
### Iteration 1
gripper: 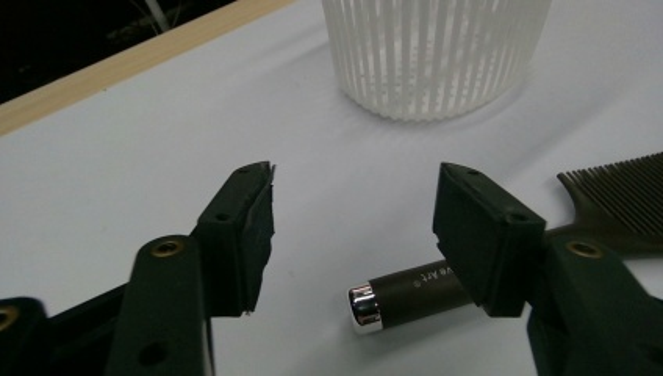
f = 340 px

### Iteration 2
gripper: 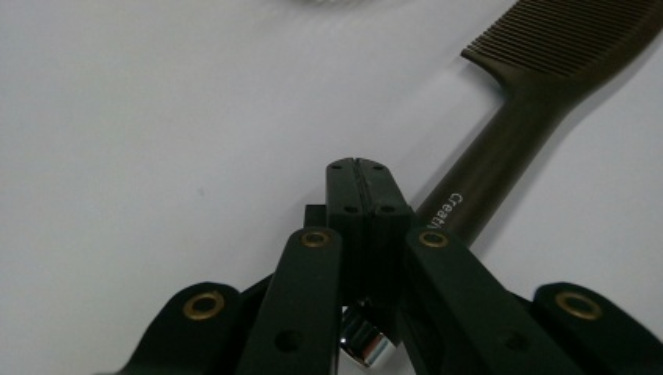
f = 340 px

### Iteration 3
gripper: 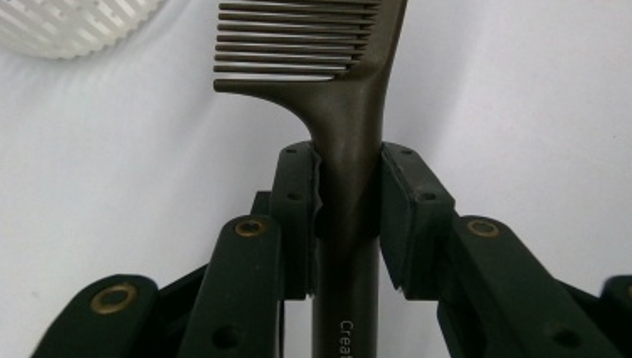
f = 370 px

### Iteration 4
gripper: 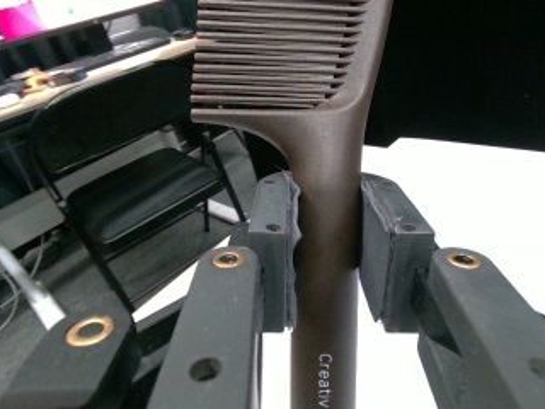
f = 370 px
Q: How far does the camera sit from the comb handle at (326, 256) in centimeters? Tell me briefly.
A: Estimated at 9.3 cm.
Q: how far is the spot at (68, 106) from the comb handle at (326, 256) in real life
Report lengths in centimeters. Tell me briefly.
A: Straight line: 86.7 cm.
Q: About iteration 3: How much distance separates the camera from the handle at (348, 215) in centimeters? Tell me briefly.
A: It's roughly 9.1 cm from the lens.
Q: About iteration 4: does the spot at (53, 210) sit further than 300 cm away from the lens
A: No
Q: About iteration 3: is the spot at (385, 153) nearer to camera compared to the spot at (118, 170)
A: Yes
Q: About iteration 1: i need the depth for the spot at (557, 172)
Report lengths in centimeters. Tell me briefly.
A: I'd say 16.8 cm.
